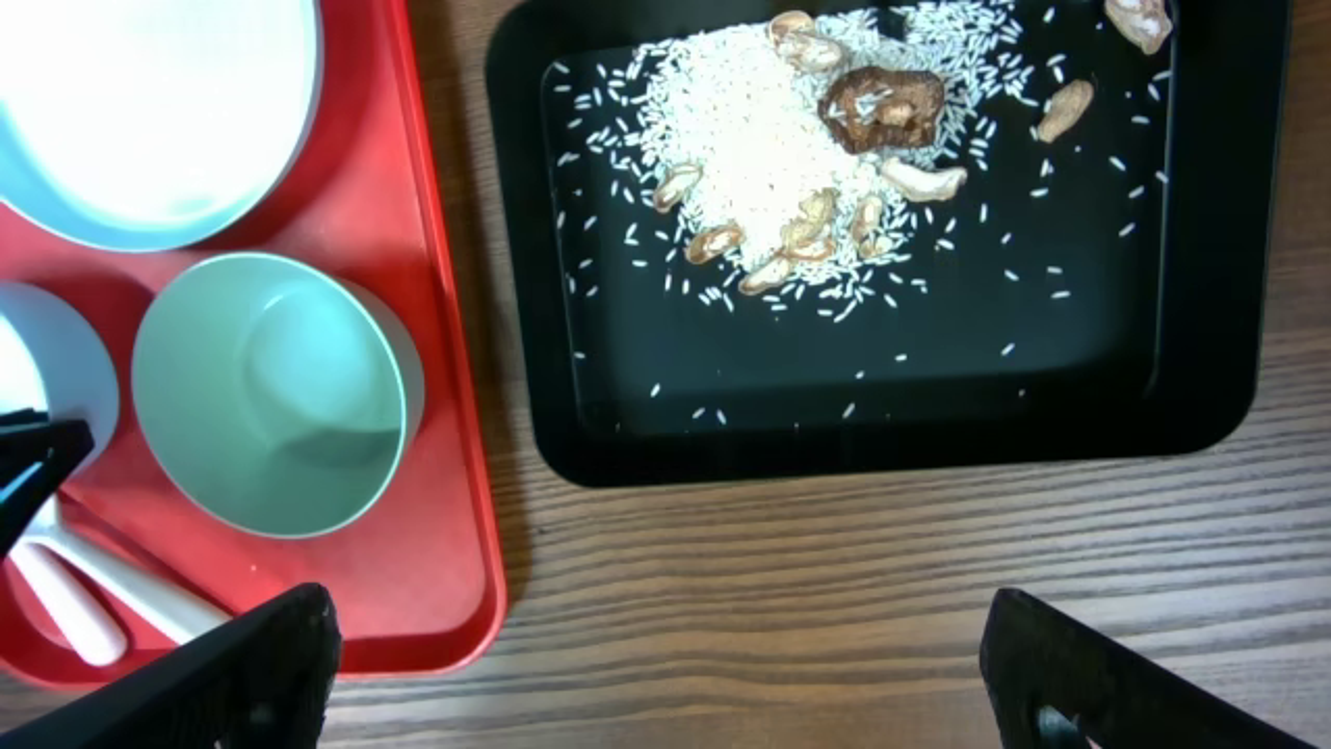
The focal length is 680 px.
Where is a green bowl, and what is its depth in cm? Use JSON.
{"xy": [279, 381], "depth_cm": 31.8}
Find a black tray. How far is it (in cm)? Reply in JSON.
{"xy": [1126, 381], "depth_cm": 28.0}
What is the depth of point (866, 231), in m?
0.276
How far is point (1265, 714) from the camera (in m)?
0.308
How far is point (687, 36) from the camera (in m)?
0.269
